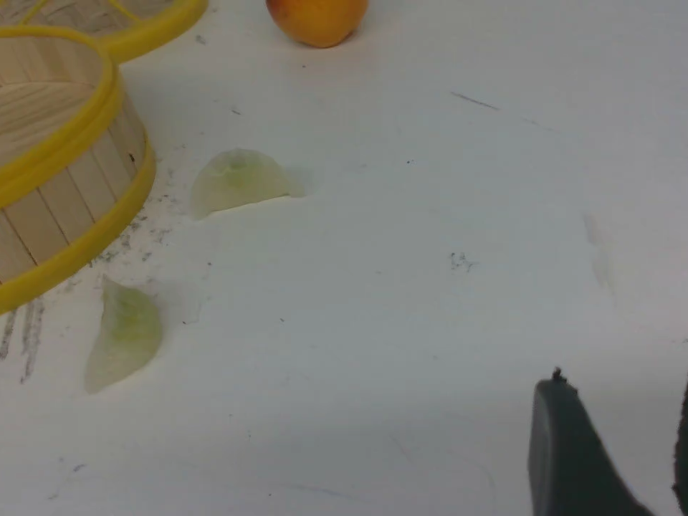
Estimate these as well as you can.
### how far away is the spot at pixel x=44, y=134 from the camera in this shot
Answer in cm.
It's 41.4 cm away.

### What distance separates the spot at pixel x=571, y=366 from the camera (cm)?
It's roughly 26.1 cm from the lens.

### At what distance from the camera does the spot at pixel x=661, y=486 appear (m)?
Roughly 0.220 m.

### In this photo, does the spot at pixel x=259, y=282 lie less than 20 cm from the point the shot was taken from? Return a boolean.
False

